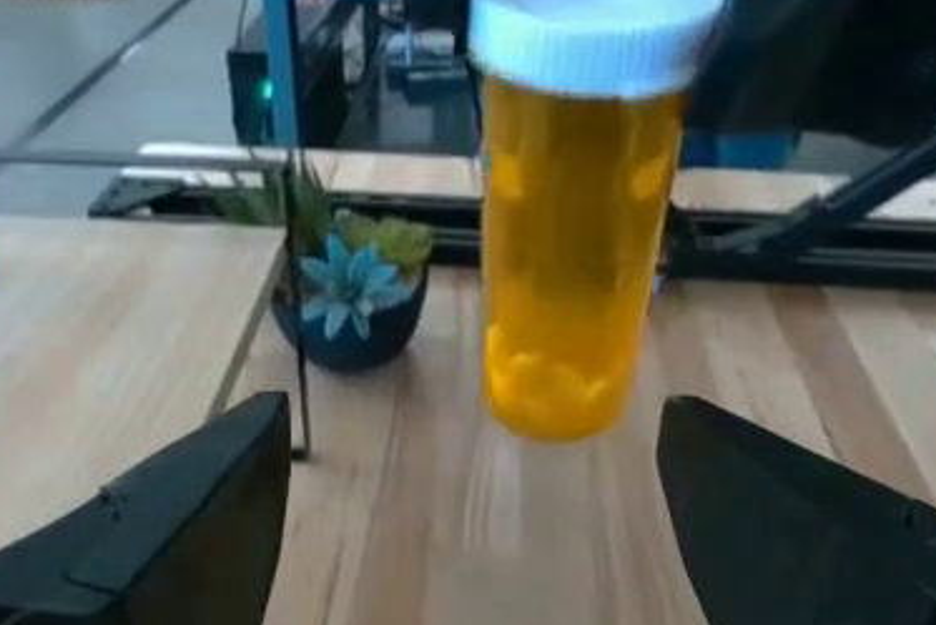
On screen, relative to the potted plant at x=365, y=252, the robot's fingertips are lower.
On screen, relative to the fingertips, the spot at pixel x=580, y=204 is higher.
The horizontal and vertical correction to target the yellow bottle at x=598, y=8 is 1.2 centimetres right and 5.4 centimetres up.
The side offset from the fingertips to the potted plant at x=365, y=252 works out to 4.0 centimetres left.
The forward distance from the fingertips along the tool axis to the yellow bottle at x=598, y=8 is 1.0 centimetres.
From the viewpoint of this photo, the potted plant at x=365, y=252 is 45.0 centimetres away.
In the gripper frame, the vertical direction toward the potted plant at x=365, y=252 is down.
